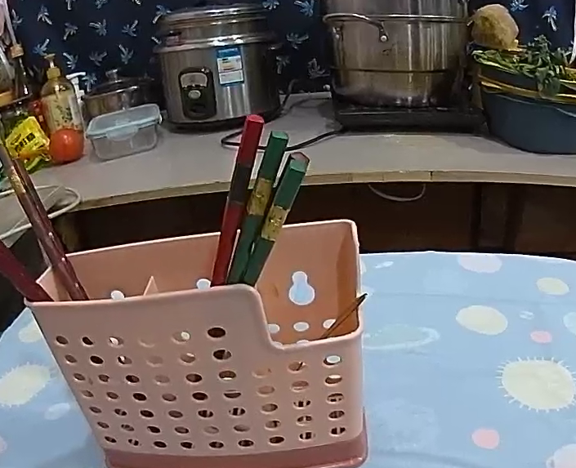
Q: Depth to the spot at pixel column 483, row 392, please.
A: Looks like 34.3 centimetres.
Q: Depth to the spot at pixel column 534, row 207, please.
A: Looks like 82.5 centimetres.
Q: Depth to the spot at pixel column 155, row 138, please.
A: Looks like 95.6 centimetres.
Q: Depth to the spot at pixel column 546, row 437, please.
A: Looks like 29.5 centimetres.
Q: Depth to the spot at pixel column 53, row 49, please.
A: Looks like 122.6 centimetres.
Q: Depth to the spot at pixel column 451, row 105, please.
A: Looks like 90.2 centimetres.
